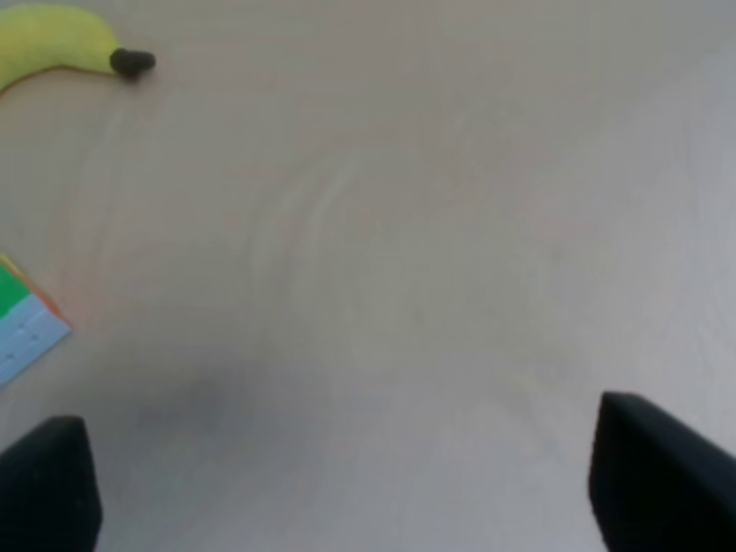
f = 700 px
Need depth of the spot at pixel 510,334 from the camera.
447 millimeters.

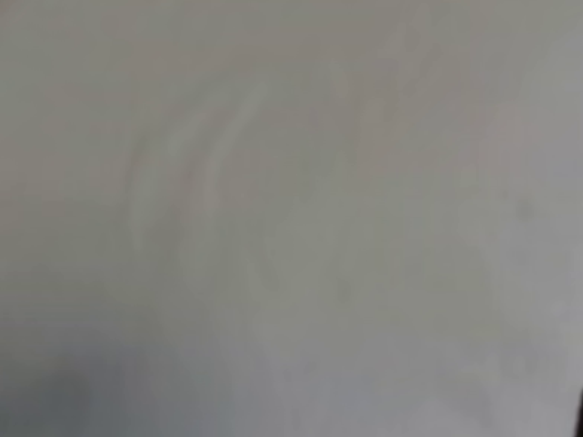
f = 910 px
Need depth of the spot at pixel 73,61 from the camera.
520 millimeters.

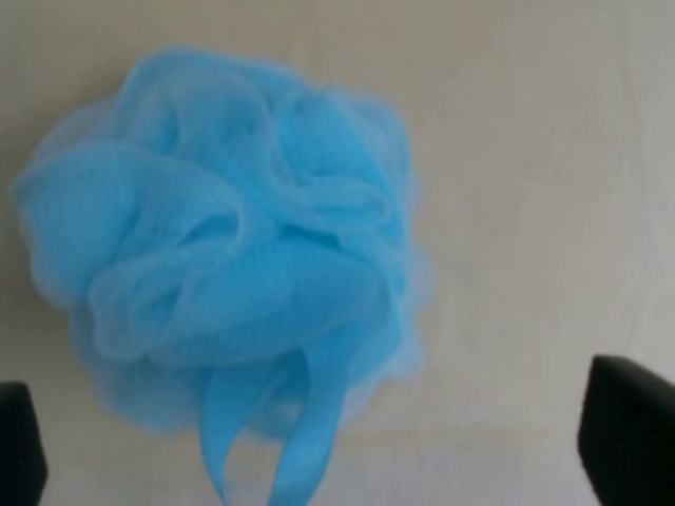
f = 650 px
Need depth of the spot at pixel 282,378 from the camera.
206 millimeters.

